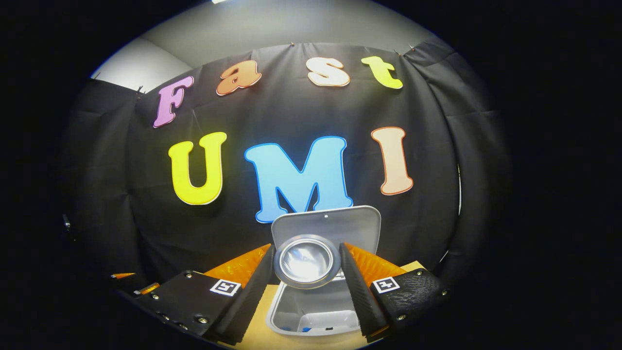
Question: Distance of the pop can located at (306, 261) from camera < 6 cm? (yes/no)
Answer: no

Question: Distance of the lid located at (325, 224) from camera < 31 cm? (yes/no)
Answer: yes

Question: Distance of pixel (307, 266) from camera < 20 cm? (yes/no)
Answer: yes

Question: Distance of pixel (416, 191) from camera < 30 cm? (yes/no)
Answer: no

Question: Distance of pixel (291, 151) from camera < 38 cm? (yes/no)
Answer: no

